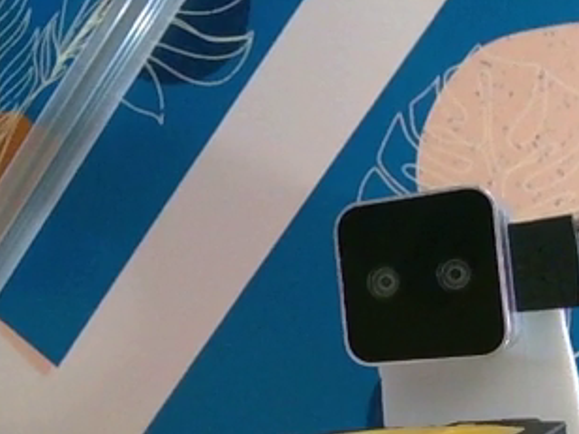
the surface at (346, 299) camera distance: 0.187 metres
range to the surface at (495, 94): 0.655 metres
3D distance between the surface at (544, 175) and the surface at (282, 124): 0.237 metres
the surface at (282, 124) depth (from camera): 0.698 metres
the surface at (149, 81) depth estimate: 0.736 metres
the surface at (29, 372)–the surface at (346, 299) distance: 0.625 metres
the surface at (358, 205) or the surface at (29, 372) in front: the surface at (358, 205)
